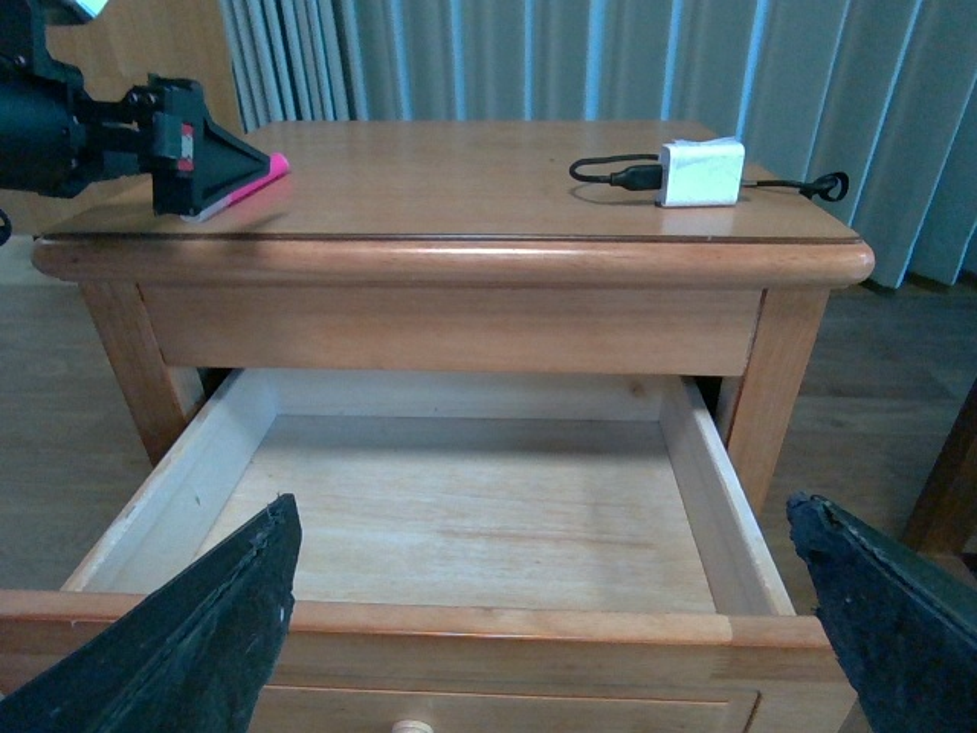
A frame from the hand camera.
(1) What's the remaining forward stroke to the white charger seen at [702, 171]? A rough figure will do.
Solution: 31 centimetres
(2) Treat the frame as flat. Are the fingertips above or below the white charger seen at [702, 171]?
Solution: below
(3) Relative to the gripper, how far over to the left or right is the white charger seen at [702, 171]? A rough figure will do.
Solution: right: 12 centimetres
